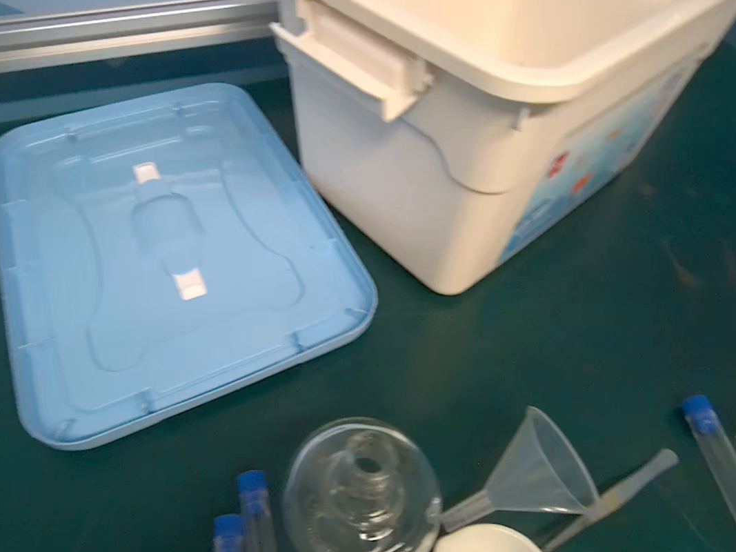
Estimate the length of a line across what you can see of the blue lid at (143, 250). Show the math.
Physical span: about 24.1 cm
Edges: (5, 308), (308, 183)
Span in the image = sqrt((308 - 5)^2 + (308 - 183)^2) = 328 px
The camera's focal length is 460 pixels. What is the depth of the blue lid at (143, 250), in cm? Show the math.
Depth = focal length * physical span / span in the image = 460 * 24.1 / 328 = 33.8 cm
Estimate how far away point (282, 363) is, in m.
0.30
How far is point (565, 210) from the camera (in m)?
0.39
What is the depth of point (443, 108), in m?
0.25
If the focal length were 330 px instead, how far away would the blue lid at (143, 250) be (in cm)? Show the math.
Depth = focal length * physical span / span in the image = 330 * 24.1 / 328 = 24.2 cm
